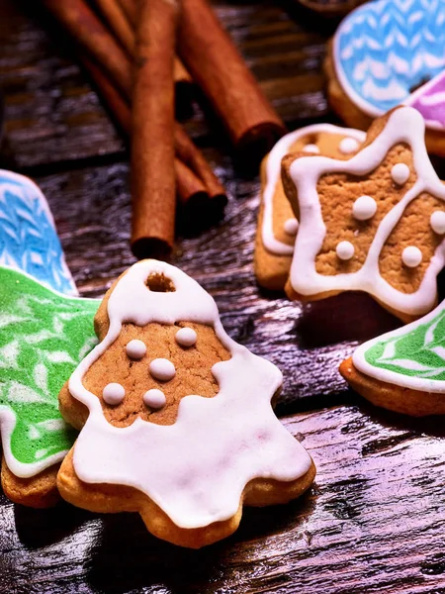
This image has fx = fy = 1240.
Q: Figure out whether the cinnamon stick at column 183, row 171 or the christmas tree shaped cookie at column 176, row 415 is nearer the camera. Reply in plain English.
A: The christmas tree shaped cookie is nearer the lens.
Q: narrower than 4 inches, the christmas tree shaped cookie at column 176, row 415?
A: yes
